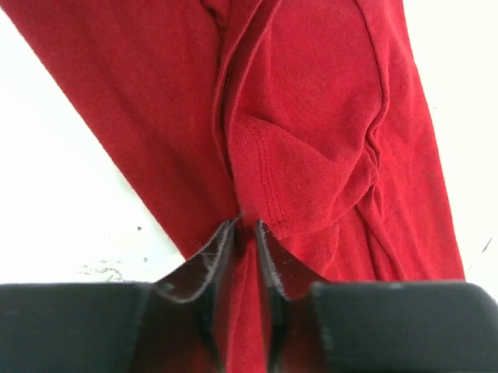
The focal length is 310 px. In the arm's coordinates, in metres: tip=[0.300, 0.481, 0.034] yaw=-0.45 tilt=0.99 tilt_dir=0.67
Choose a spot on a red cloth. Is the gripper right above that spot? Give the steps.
Red cloth: at (277, 112)
Going straight down, the gripper lands at: (241, 229)
Error right in the picture ≈ 0.021 m
Error up in the picture ≈ 0.059 m
Picture right, in the arm's axes = (cos(yaw), sin(yaw)) = (cos(-0.45), sin(-0.45)) = (0.900, -0.435)
Picture up, in the arm's axes = (-sin(yaw), cos(yaw)) = (0.435, 0.900)
Move = error right × picture right + error up × picture up = 0.021 × (0.900, -0.435) + 0.059 × (0.435, 0.900) = (0.045, 0.044) m
Goal = tip + move = (0.300, 0.481) + (0.045, 0.044) = (0.345, 0.525) m
Length of the move = √(0.045² + 0.044²) = 0.063 m
Lined up (within 0.02 m)? 0.063 ≥ 0.02, so no
